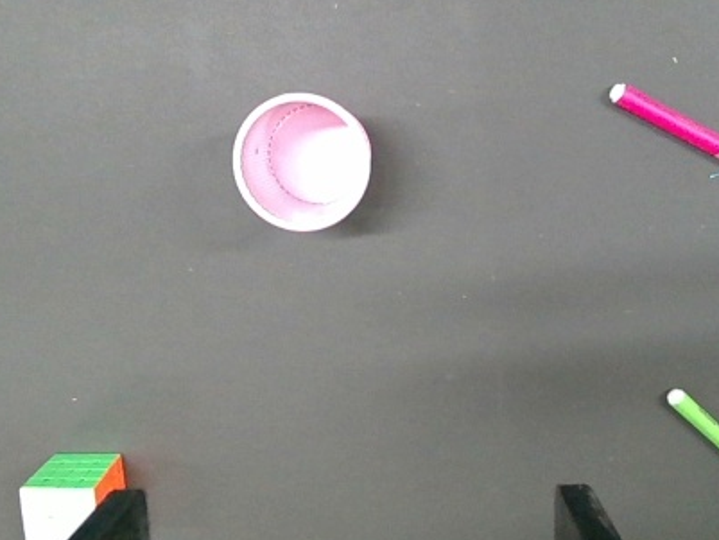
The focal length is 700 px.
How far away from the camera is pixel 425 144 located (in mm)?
546

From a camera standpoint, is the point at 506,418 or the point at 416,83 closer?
the point at 416,83

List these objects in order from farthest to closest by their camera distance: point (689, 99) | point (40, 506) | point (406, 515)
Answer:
point (406, 515)
point (40, 506)
point (689, 99)

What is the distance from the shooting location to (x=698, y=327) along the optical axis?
0.563m

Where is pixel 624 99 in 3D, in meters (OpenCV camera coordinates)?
(0.203, -0.130, 0.519)

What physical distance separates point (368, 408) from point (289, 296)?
11.8cm

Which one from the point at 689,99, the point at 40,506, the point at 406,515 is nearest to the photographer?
the point at 689,99

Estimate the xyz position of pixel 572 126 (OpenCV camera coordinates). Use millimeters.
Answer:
(167, -112, 535)

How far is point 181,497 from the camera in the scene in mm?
628

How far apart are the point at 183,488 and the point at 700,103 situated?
1.775 feet

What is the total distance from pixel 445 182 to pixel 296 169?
0.119 metres

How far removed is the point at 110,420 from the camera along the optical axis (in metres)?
0.615

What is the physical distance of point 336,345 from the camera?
58.7cm

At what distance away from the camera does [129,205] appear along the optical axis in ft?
1.878

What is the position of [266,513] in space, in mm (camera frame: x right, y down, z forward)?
(-83, 218, 626)

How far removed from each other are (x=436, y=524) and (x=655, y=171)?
35.7 cm

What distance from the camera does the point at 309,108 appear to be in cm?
53.5

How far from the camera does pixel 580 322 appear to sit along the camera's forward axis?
0.569 m

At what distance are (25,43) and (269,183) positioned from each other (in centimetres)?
22.2

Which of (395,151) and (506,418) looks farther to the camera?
(506,418)

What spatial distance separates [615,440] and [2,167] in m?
0.559

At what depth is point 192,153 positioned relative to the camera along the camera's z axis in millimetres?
560
